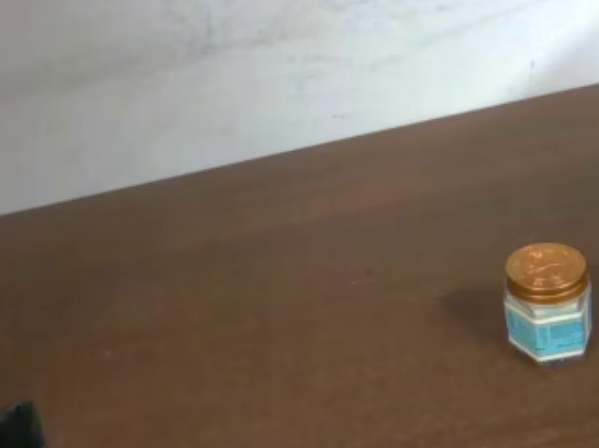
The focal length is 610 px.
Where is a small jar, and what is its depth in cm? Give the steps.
Pixel: (549, 313)
Opposite edges: (548, 243), (548, 362)
Span in the image = 362 - 243 = 119 px
Real span ≈ 6.1 cm
Distance = focal length · real span / span in the image = 610 · 6.1 / 119 = 31.3 cm
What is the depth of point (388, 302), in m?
0.394
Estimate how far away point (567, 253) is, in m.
0.310
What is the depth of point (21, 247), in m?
0.586
